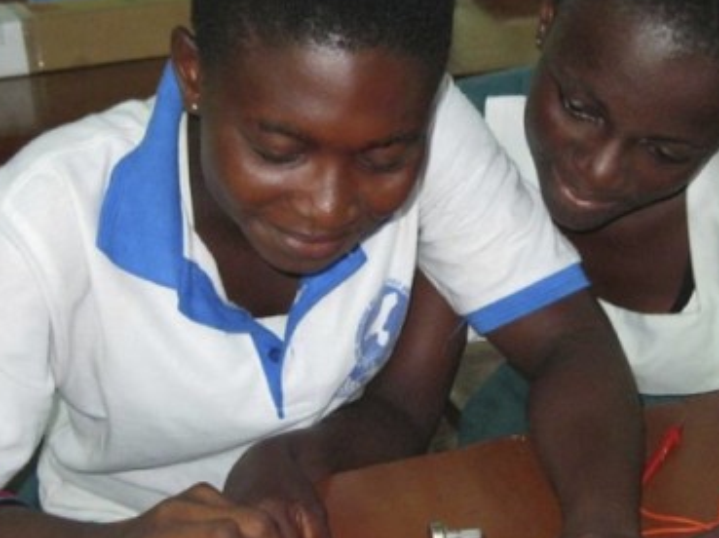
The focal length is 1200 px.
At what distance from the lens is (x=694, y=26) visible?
1169 millimetres

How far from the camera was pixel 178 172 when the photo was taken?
3.82ft

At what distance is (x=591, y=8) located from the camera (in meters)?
1.24

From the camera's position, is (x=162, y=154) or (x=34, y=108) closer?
(x=162, y=154)

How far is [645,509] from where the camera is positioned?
1090 mm

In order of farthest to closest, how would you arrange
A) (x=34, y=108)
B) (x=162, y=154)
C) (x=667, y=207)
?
(x=34, y=108), (x=667, y=207), (x=162, y=154)

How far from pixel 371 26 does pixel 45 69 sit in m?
1.52

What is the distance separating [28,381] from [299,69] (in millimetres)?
373

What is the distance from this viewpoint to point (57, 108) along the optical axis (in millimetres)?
2167

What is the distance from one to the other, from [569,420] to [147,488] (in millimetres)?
473

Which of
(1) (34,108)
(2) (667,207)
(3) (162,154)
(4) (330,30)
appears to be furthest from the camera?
(1) (34,108)

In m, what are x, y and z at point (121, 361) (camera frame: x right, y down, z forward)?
(-0.23, 0.09, 1.20)

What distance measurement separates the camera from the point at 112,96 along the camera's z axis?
2.24 meters

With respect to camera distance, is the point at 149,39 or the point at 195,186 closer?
the point at 195,186

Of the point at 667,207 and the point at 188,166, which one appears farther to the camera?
the point at 667,207

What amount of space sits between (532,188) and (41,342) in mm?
630

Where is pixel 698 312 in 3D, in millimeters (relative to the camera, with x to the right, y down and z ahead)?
(414, 53, 1442)

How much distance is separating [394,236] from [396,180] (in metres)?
0.26

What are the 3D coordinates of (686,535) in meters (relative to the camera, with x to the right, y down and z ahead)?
(0.29, 0.24, 1.05)

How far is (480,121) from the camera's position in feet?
4.45

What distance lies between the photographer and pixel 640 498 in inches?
42.8

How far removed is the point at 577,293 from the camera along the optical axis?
1316 mm

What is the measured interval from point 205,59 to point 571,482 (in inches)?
19.4
